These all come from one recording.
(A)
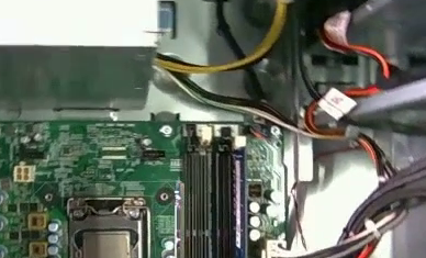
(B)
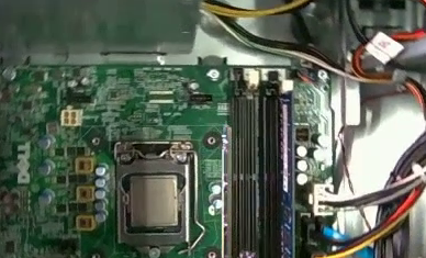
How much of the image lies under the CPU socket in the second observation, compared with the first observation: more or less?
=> More.
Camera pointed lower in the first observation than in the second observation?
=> No.
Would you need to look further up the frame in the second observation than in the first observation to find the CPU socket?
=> Yes.
